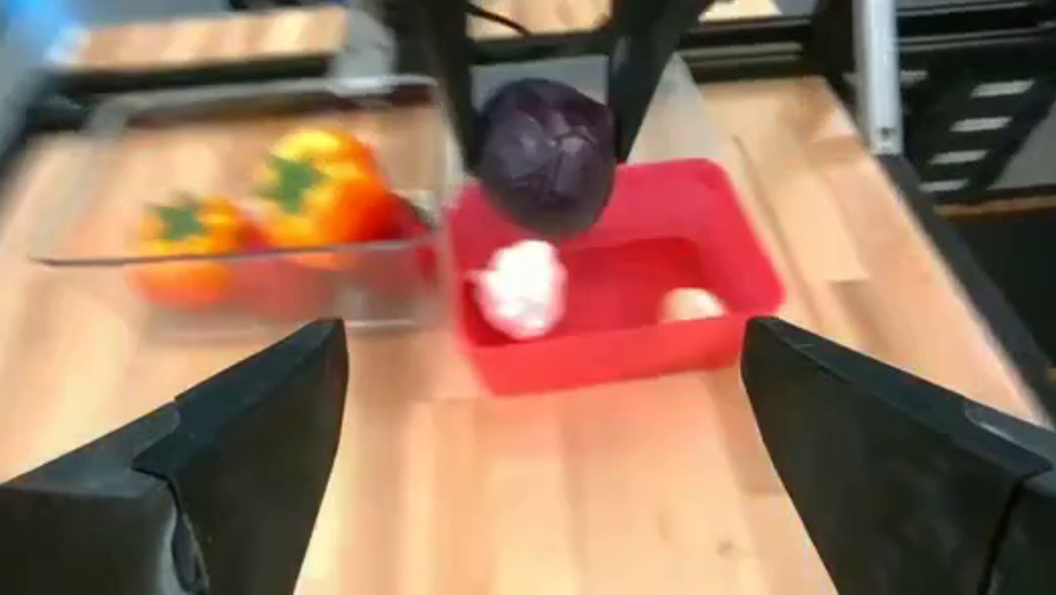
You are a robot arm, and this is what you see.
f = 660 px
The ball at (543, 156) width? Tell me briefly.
Close to 2.1 inches.
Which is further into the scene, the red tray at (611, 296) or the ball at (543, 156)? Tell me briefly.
The red tray is further.
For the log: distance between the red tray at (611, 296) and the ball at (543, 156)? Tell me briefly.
roughly 8.7 inches
